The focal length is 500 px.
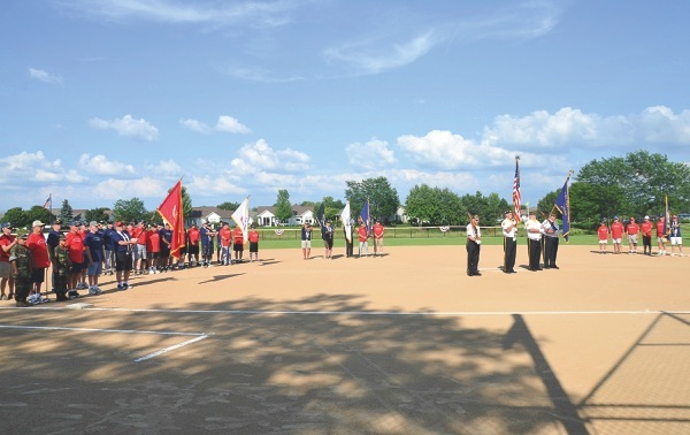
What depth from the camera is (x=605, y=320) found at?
9.10 metres

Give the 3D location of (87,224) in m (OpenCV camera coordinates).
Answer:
(-8.16, 0.24, 16.02)

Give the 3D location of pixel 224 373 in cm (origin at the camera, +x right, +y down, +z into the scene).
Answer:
(-149, 194, 627)

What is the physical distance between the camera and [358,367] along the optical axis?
6.45 m

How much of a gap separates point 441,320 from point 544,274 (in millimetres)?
9074

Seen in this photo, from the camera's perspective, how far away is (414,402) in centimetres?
518

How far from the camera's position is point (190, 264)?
22.5 m

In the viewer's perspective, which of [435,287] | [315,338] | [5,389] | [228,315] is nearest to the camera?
[5,389]

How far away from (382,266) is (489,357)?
46.7ft

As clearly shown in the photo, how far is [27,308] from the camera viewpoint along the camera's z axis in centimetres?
1170

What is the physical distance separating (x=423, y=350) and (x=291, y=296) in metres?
6.17

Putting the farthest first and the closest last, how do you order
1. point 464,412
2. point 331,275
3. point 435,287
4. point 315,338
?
point 331,275
point 435,287
point 315,338
point 464,412

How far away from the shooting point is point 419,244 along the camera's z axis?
40844 millimetres

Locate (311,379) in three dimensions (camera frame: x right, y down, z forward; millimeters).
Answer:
(-404, 1924, 6004)

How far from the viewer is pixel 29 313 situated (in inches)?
436

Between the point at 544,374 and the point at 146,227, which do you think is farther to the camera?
the point at 146,227

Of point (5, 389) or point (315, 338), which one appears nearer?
point (5, 389)

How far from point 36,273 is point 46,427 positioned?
9.27 meters

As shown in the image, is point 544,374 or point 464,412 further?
point 544,374

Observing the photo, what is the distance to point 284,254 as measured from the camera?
30.0 metres

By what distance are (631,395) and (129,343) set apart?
6.94 metres

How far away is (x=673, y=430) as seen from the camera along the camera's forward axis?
4410 millimetres

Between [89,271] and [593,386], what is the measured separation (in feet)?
43.7
